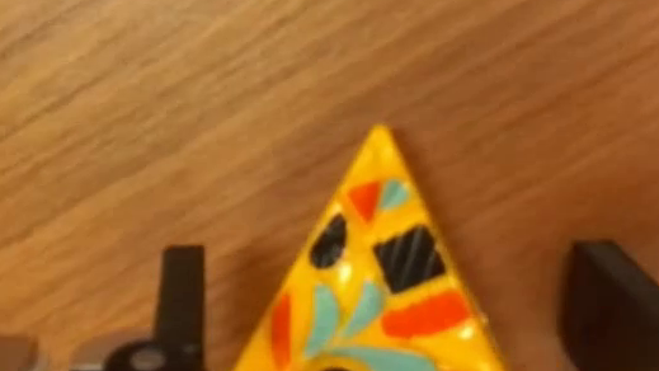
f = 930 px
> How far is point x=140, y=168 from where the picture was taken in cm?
The depth is 18.3 centimetres.
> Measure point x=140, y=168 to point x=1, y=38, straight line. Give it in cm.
3.9 centimetres or so.
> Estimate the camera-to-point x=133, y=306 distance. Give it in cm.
Depth: 18.7 centimetres.
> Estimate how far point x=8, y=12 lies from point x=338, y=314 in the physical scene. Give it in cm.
Looks like 8.9 centimetres.
